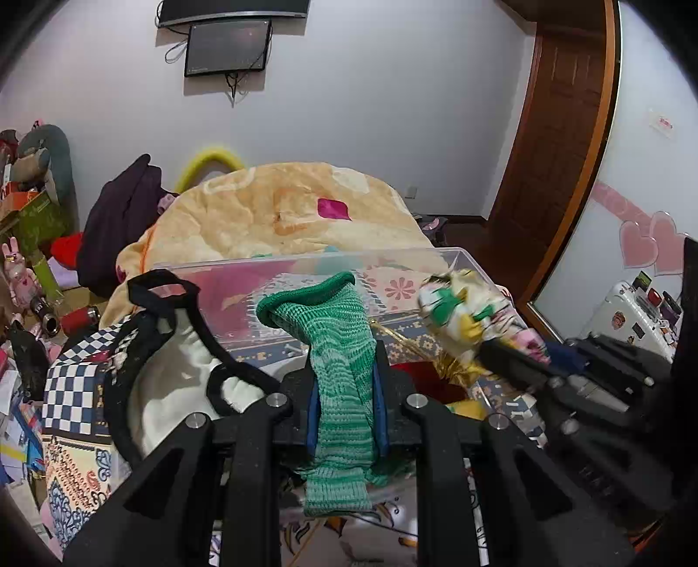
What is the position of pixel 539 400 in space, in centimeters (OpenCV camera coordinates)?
(8.6, 5.3, 9.0)

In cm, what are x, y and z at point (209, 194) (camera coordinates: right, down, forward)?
(-36.9, -23.0, 60.9)

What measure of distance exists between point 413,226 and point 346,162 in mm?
944

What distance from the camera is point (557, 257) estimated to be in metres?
1.06

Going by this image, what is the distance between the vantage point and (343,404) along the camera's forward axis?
9.0 centimetres

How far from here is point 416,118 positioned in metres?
1.43

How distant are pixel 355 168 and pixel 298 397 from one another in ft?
5.33

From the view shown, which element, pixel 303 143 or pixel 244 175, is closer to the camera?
pixel 244 175

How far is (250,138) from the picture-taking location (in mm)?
1190

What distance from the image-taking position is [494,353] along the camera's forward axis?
4.84 inches

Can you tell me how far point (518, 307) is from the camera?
1.33m

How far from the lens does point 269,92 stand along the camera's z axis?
3.503 feet

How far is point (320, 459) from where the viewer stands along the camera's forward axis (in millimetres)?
75

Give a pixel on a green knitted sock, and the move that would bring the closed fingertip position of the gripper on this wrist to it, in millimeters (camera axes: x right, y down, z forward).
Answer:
(338, 362), offset (-4, -4, -31)

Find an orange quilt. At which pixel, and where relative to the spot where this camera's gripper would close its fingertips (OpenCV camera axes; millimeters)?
[284, 209], offset (-161, -213, 500)

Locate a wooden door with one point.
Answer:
[558, 130]

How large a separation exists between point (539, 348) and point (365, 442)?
10.9 cm

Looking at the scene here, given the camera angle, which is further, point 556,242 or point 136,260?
point 556,242

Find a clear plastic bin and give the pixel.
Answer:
(305, 261)

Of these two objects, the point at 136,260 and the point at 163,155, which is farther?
the point at 163,155

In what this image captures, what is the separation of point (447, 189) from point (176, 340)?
2112 mm

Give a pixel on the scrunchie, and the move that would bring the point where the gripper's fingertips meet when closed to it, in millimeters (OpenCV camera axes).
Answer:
[462,314], offset (62, -17, 7)
